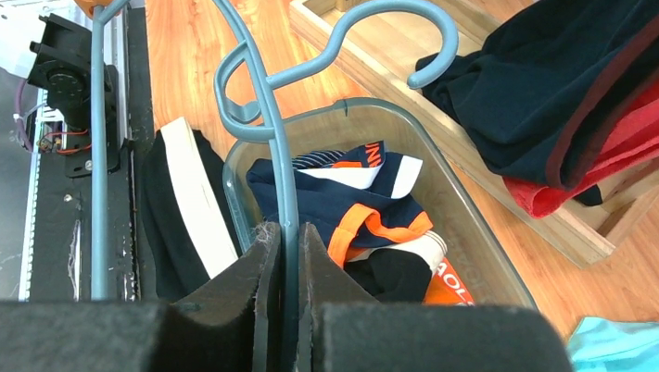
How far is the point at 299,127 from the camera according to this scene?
50.3cm

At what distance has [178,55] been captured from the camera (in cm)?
64.1

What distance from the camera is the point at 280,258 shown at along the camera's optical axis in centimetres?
11.4

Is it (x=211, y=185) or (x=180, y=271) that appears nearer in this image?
(x=180, y=271)

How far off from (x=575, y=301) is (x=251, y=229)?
39.1cm

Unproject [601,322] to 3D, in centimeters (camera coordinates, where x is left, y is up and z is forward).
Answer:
(-29.8, -15.0, 45.1)

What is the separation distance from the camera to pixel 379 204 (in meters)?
0.41

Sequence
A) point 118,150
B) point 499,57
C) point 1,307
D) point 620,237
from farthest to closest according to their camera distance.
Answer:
point 499,57, point 118,150, point 620,237, point 1,307

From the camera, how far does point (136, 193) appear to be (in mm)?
525

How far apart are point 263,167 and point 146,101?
10.53 inches

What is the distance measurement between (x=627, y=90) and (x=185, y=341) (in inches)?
15.38

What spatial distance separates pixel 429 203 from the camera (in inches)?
19.30

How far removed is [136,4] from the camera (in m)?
0.71

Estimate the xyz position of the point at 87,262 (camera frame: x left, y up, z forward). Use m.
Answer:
(0.292, -0.092, 0.465)

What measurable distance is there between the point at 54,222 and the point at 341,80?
452mm

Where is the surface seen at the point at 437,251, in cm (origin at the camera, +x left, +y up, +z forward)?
(-10.5, -6.4, 39.6)

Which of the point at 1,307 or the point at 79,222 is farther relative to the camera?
the point at 79,222

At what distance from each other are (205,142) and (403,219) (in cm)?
29.3

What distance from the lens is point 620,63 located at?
1.050 ft

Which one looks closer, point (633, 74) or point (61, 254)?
point (633, 74)

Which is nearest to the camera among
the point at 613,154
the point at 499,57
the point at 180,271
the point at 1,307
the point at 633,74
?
the point at 1,307

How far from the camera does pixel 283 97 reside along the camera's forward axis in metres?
0.61

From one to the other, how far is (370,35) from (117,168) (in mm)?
454
